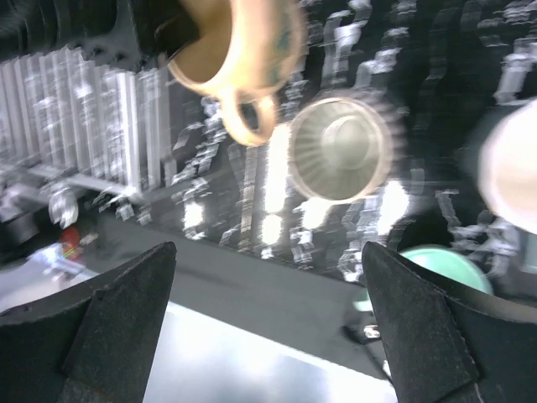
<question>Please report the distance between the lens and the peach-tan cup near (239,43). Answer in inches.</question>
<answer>Roughly 8.4 in.</answer>
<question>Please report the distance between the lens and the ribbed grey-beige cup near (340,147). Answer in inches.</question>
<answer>Roughly 13.4 in.</answer>
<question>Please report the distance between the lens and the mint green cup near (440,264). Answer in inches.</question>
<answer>Roughly 11.2 in.</answer>
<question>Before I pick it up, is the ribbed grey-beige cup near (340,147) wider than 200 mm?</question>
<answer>No.</answer>
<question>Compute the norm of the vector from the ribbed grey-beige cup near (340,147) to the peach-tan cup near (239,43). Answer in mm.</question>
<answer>Roughly 163 mm.</answer>
